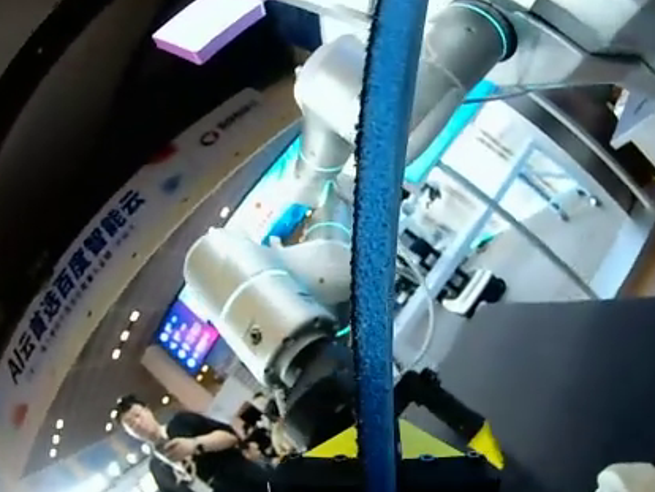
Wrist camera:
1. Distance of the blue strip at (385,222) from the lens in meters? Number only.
0.06
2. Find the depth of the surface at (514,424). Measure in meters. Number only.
0.42
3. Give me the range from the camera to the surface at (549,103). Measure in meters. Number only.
1.39
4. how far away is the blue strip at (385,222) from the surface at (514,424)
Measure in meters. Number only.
0.55
